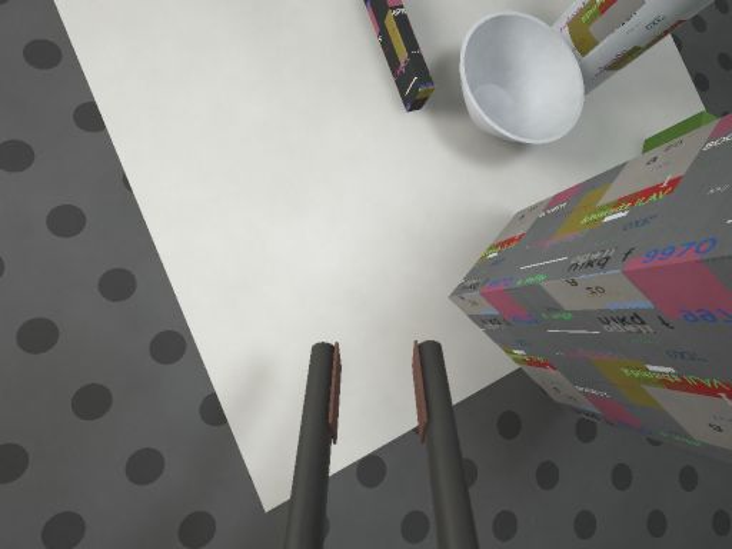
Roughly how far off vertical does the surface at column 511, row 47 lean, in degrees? 35
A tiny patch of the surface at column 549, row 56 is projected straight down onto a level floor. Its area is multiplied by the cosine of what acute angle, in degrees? 58
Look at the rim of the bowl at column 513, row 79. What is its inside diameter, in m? 0.08
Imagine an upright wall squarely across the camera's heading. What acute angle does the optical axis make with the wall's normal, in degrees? 74
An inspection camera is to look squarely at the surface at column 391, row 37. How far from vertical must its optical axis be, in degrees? 89
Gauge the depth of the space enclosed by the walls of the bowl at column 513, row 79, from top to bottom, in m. 0.03
